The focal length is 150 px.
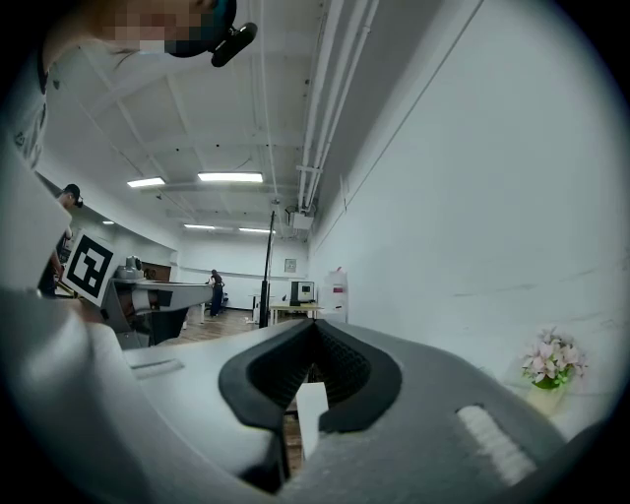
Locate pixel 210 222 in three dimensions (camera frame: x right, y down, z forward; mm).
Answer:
(-3627, -863, 4450)

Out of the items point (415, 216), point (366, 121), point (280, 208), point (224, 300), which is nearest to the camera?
point (415, 216)

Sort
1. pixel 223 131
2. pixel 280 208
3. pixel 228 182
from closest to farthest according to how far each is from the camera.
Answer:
pixel 223 131 → pixel 228 182 → pixel 280 208

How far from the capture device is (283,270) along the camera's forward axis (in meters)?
5.063

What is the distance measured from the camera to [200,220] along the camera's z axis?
4363 mm

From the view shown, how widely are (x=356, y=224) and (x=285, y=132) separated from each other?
2.029 metres

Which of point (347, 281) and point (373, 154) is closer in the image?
point (373, 154)

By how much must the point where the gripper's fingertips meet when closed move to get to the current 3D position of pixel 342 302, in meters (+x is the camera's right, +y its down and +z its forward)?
(0.296, 0.556, 1.486)

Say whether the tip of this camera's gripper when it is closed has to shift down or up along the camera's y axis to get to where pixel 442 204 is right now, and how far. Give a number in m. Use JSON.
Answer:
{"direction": "up", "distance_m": 0.254}

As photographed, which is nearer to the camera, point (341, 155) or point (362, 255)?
point (362, 255)

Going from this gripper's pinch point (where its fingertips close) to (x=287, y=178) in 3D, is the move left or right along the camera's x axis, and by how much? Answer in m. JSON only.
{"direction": "left", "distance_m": 0.636}

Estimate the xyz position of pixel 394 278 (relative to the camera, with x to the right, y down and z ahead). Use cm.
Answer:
(49.4, 19.0, 87.1)

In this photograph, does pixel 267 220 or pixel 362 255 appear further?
pixel 267 220

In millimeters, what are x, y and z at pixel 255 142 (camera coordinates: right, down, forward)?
(-1096, -1916, 2257)

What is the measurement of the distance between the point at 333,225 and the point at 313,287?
1458 mm

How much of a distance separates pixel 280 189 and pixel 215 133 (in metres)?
1.827

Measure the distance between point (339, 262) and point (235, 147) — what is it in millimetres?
2814

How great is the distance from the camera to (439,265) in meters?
0.558

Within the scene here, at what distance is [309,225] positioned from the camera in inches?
155.02

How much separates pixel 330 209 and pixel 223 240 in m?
4.366

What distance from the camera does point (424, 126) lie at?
1.906ft

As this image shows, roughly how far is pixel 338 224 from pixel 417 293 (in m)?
1.607

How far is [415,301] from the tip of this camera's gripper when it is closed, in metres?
0.805

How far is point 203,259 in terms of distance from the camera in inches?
187.69

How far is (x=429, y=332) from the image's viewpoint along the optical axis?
1.784 ft

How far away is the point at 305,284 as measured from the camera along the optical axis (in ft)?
10.129

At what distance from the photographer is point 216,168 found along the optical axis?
8.961 ft
